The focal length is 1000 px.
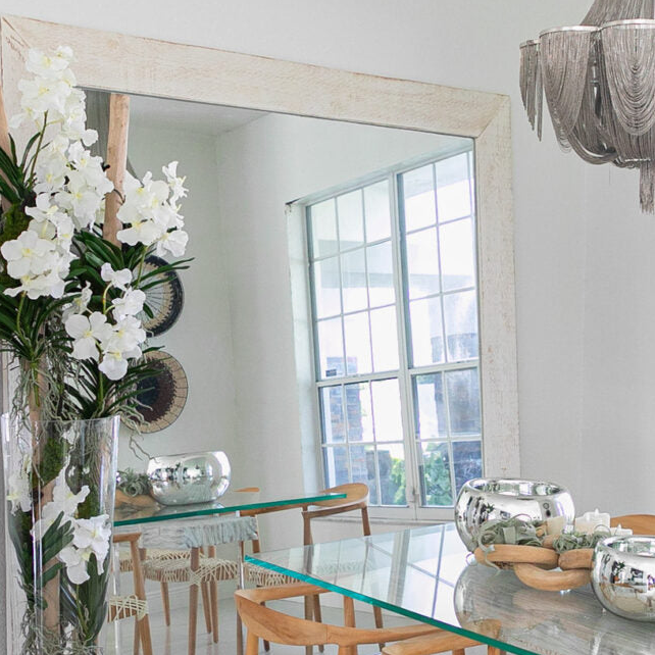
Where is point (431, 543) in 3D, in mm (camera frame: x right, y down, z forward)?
(322, 671, 3087)

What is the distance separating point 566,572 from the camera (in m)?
2.43

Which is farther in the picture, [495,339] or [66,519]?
[495,339]

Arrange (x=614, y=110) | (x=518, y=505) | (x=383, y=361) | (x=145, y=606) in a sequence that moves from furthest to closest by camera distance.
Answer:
(x=383, y=361), (x=145, y=606), (x=518, y=505), (x=614, y=110)

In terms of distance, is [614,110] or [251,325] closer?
[614,110]

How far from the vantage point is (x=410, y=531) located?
3292 mm

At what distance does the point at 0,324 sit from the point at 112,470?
518 millimetres

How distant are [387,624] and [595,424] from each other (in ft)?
4.80

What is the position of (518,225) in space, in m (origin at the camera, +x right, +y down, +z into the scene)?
(0.86, -0.46, 4.51)

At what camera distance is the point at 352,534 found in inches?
153

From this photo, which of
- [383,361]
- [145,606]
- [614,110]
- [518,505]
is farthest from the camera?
[383,361]

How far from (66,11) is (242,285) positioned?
42.4 inches

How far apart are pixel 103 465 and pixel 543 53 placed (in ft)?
5.34

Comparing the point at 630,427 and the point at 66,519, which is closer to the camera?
the point at 66,519

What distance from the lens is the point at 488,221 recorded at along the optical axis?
433 cm

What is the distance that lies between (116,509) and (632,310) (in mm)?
2495

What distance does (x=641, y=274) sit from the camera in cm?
449

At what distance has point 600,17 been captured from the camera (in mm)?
2396

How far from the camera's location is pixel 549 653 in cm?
200

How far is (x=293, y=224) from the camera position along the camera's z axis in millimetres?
3785

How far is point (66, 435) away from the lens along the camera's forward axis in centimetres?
279

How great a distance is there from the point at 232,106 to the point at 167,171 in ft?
2.68

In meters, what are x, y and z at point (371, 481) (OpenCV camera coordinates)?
(0.18, 0.61, 3.96)
